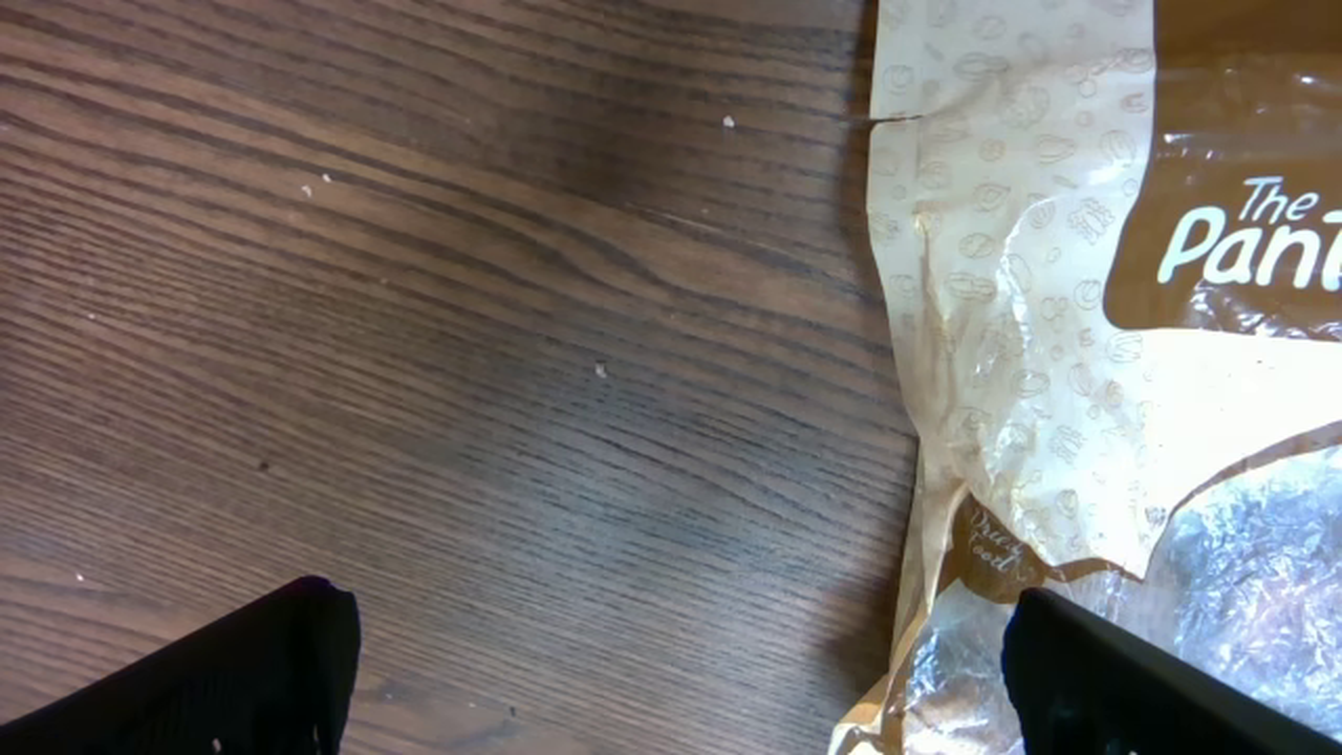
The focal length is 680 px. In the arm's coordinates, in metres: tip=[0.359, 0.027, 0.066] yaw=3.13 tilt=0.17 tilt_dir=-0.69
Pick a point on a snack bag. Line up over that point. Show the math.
Snack bag: at (1106, 189)
Going straight down, the gripper lands at: (711, 417)
Gap right in the picture ≈ 0.065 m
Gap up in the picture ≈ 0.056 m
Picture right, in the arm's axes = (cos(yaw), sin(yaw)) = (cos(3.13), sin(3.13)) = (-1.000, 0.012)
Picture up, in the arm's axes = (-sin(yaw), cos(yaw)) = (-0.012, -1.000)
Move = gap right × picture right + gap up × picture up = 0.065 × (-1.000, 0.012) + 0.056 × (-0.012, -1.000) = (-0.066, -0.055) m
Goal = tip + move = (0.359, 0.027) + (-0.066, -0.055) = (0.293, -0.028) m
Length of the move = √((-0.066)² + (-0.055)²) = 0.086 m
Lined up before moving (within 0.02 m)? 0.086 ≥ 0.02, so no
